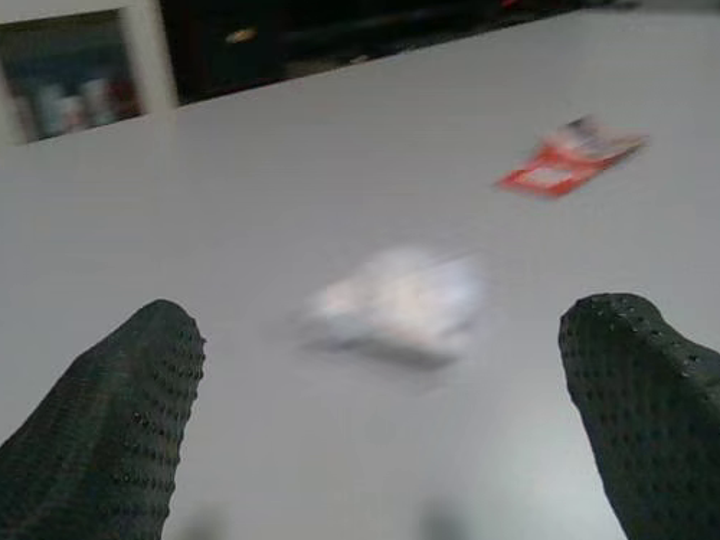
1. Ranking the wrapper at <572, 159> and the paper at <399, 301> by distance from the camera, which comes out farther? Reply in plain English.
Given the wrapper at <572, 159> and the paper at <399, 301>, the farther one from the lens is the wrapper.
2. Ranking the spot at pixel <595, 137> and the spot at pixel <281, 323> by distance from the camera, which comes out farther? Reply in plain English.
Given the spot at pixel <595, 137> and the spot at pixel <281, 323>, the farther one from the lens is the spot at pixel <595, 137>.
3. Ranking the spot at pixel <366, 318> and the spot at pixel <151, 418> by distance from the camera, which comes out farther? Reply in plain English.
Given the spot at pixel <366, 318> and the spot at pixel <151, 418>, the farther one from the lens is the spot at pixel <366, 318>.
